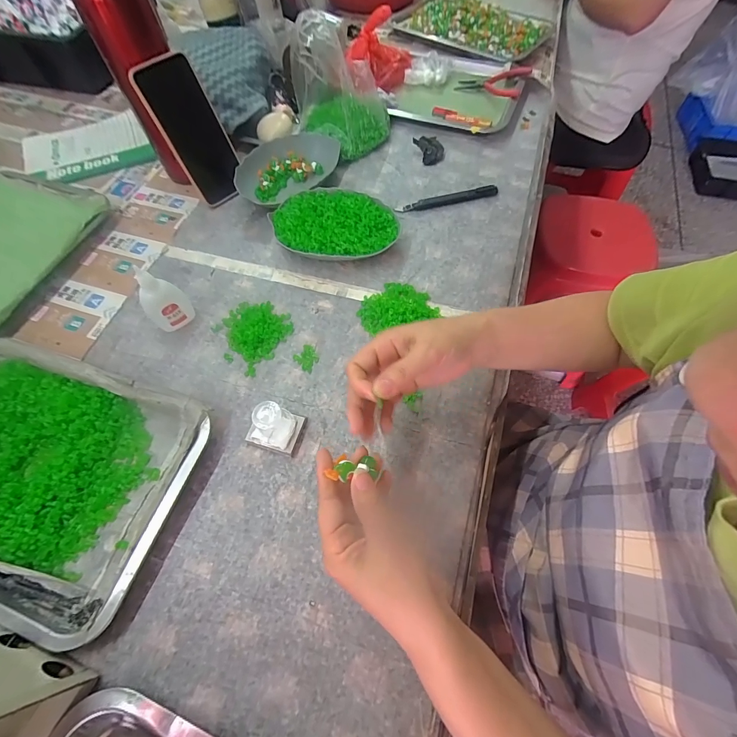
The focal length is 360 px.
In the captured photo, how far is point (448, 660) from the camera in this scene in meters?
0.218

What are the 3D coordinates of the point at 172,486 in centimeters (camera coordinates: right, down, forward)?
(-18.3, 11.0, 33.4)

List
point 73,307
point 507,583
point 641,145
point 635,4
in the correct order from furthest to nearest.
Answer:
point 641,145 > point 635,4 > point 73,307 > point 507,583

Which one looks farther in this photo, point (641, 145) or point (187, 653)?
point (641, 145)

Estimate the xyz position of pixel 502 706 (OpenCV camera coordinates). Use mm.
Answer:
(84, 211, 224)

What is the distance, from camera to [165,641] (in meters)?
0.291

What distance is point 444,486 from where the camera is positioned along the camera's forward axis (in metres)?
0.340

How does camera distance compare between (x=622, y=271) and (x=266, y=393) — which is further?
(x=622, y=271)

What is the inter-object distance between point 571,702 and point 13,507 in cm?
51.1

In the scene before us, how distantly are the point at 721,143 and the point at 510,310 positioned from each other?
6.532ft

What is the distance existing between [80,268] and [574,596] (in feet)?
2.121

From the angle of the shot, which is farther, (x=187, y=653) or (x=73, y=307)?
(x=73, y=307)

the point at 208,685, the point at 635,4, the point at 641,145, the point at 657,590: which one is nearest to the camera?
the point at 657,590

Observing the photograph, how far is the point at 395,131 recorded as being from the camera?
1.946 ft

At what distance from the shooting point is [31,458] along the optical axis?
1.168ft

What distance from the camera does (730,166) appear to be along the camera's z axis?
151.0 cm

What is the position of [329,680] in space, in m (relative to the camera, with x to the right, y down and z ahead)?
(-0.030, 0.240, 0.276)

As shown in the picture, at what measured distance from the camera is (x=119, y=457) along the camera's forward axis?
1.157 ft

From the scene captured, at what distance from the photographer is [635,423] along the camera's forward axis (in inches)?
9.66

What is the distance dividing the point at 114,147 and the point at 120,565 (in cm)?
63.3

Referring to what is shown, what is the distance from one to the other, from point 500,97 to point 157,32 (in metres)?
0.507

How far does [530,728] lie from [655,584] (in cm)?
12.3

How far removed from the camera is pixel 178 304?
411 millimetres
